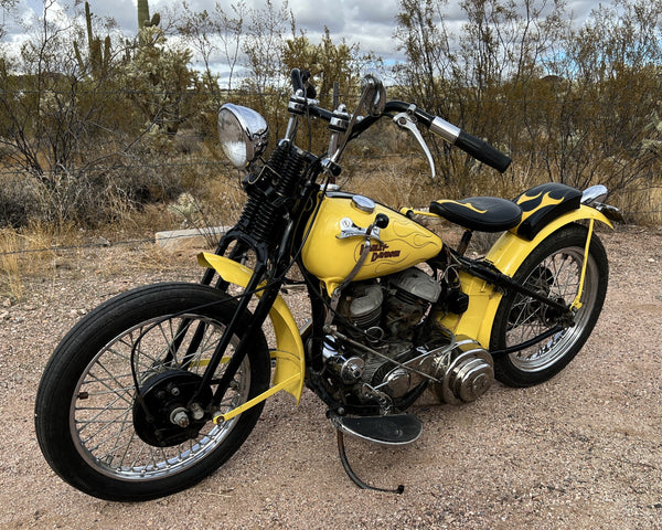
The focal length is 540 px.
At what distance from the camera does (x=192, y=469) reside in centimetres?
220

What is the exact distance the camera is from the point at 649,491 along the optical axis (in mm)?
2188

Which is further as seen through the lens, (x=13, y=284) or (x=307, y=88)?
(x=13, y=284)

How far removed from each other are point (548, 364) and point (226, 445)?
71.8 inches

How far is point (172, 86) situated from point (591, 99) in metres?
6.04

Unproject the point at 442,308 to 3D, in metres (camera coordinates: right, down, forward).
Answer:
(0.53, 0.21, 2.57)

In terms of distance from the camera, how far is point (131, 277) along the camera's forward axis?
15.1 ft

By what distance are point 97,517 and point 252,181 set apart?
1400 millimetres

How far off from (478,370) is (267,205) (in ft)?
3.97

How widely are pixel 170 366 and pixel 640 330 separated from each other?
3.11 m

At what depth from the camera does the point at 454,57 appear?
6.61 metres

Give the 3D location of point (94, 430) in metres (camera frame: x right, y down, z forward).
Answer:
(-1.11, 0.77, 2.54)

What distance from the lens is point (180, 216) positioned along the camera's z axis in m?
6.12

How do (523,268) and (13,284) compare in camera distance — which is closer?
(523,268)

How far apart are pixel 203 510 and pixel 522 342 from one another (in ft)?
6.10

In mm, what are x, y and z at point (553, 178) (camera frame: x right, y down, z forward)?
(2799, -1091, 6820)

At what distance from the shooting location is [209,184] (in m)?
7.00

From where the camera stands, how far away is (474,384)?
2443mm

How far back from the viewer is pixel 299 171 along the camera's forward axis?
202 cm

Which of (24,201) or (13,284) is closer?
(13,284)

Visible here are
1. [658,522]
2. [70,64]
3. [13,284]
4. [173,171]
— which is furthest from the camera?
[173,171]

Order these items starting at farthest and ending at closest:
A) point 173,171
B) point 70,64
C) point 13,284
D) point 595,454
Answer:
point 173,171 > point 70,64 > point 13,284 > point 595,454

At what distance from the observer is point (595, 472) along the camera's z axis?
231cm
